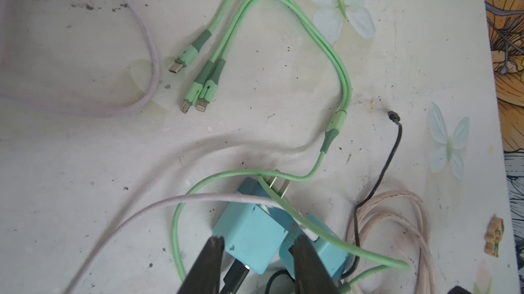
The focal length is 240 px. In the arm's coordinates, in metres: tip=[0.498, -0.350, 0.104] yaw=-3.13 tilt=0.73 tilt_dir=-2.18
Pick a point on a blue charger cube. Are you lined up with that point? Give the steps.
Blue charger cube: at (251, 234)
Spot straight below the gripper: (199, 203)
Gap right in the image ≈ 0.028 m
Gap up in the image ≈ -0.016 m
Image right, in the arm's axes = (cos(yaw), sin(yaw)) = (cos(-3.13), sin(-3.13)) = (-1.000, -0.012)
Image up, in the arm's axes = (-sin(yaw), cos(yaw)) = (0.012, -1.000)
Move = gap right · image right + gap up · image up = 0.028 · (-1.000, -0.012) + (-0.016) · (0.012, -1.000) = (-0.028, 0.016) m
Target = tip + move = (0.498, -0.350) + (-0.028, 0.016) = (0.470, -0.334) m
Distance to move = √((-0.028)² + 0.016²) = 0.032 m
Lined up (within 0.02 m)? 0.032 ≥ 0.02, so no
